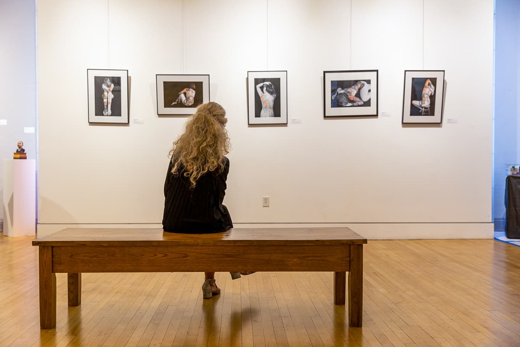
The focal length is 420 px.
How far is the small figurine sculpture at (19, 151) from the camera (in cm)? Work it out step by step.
Endpoints: (19, 140), (19, 159)
Physical size: about 27.2 cm
Size in pixels = 159 - 140 = 19 px
Distance = focal length * physical size / size in pixels = 420 * 27.2 / 19 = 601.3 cm
